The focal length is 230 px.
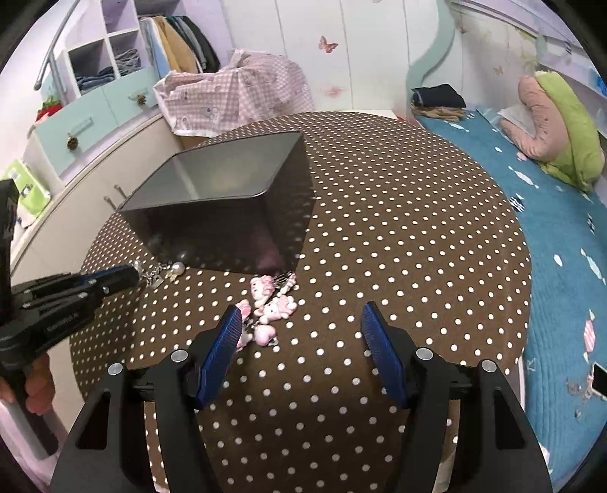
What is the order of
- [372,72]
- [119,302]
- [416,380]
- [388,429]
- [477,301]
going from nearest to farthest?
1. [416,380]
2. [388,429]
3. [477,301]
4. [119,302]
5. [372,72]

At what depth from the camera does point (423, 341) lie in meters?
0.114

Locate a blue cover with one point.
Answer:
(562,228)

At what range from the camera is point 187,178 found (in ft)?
0.508

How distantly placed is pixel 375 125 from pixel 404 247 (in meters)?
0.266

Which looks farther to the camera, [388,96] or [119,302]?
[388,96]

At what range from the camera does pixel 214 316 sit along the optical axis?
0.153 m

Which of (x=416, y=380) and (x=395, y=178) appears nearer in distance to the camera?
(x=416, y=380)

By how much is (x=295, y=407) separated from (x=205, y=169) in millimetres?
166

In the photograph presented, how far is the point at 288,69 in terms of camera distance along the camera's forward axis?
3.423ft

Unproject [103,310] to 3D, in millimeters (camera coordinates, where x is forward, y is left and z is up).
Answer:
(176, 204, -61)

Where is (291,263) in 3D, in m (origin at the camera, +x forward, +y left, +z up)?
(0.161, 0.005, -0.007)

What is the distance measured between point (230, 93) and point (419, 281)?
977 millimetres

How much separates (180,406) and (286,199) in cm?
12.3

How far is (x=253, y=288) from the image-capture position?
0.156m

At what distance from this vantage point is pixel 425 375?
0.200 feet

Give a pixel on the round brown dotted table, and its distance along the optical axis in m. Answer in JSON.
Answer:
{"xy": [398, 235], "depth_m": 0.169}

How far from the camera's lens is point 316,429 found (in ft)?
0.311

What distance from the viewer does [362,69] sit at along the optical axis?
3.791 ft
